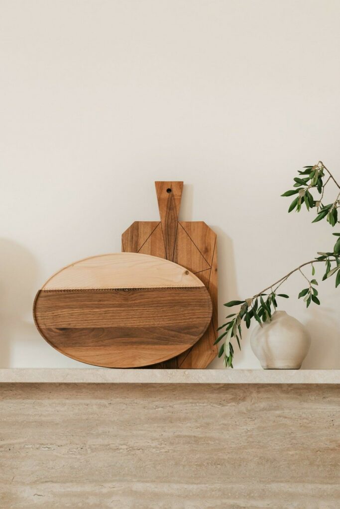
**Question:** how far apart the wooden cutting board with handle located at (183, 253) and the two-tone oval board located at (123, 309)
Use cm. Round it.
**Answer:** ~21 centimeters

**Question:** How far are the round bulbous vase located at (281, 342) and the surface at (44, 266) from each other, in cm? Round it.
**Answer:** ~63 centimeters

**Question:** The surface at (277, 251) is how far from the surface at (337, 305), in cm? Round it.
**Answer:** ~20 centimeters

**Question:** what depth is the two-tone oval board located at (123, 309) at
Use cm. Round it.
**Answer:** ~197 centimeters

**Question:** Along the viewing direction, how far away is the surface at (337, 305), in cm? Round it.
**Answer:** ~204 centimeters

**Question:** camera to the wooden cutting board with handle located at (183, 253) distance pls
Use cm. Round it.
**Answer:** ~203 centimeters

**Question:** Where along the depth axis is the round bulbous vase located at (281, 342), counting from the camera, in cm? Round it.
**Answer:** ~189 centimeters

